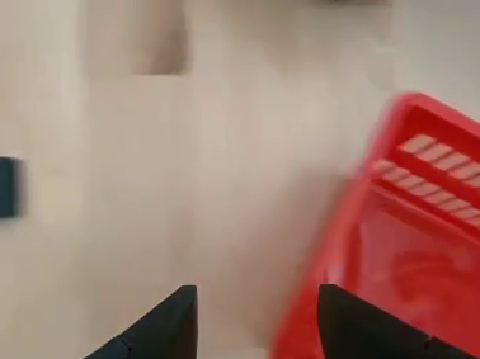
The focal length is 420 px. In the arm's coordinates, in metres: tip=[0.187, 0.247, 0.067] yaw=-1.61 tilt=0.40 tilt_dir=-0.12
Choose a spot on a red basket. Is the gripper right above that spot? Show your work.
Red basket: pixel (471, 241)
Where the gripper would land: (240, 280)
Gap right in the image ≈ 0.105 m
Gap up in the image ≈ 0.017 m
Image right, in the arm's axes = (cos(yaw), sin(yaw)) = (cos(-1.61), sin(-1.61)) = (-0.039, -0.999)
Image up, in the arm's axes = (-sin(yaw), cos(yaw)) = (0.999, -0.039)
Move = gap right × image right + gap up × image up = 0.105 × (-0.039, -0.999) + 0.017 × (0.999, -0.039) = (0.013, -0.106) m
New position = tip + move = (0.187, 0.247) + (0.013, -0.106) = (0.200, 0.141) m
Length of the move = √(0.013² + (-0.106)²) = 0.107 m
Lined up (within 0.02 m)? 0.107 ≥ 0.02, so no
